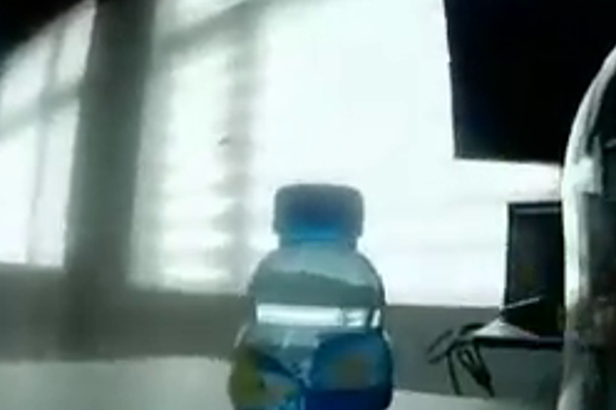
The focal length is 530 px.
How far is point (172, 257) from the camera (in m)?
2.164
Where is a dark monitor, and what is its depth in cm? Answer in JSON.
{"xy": [527, 48], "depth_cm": 86.6}
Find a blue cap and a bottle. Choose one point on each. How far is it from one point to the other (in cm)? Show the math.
Blue cap: at (311, 209), depth ~ 21.2 cm
Bottle: at (311, 359), depth ~ 19.3 cm
Gap across the image ~ 5.7 cm
Depth gap = 21.2 - 19.3 = 1.9 cm
Straight-line distance = sqrt(gap across the image**2 + depth gap**2) = sqrt(5.7**2 + 1.9**2) = 6.0 cm
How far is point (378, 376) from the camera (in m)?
0.200
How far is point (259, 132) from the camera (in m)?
1.933
